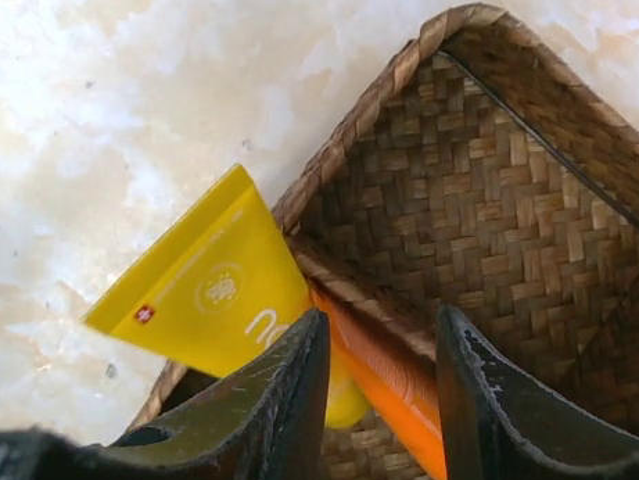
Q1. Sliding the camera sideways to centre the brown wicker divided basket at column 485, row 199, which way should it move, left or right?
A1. Right

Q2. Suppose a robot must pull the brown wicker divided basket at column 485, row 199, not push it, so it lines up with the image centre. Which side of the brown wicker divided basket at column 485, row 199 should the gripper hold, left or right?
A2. Left

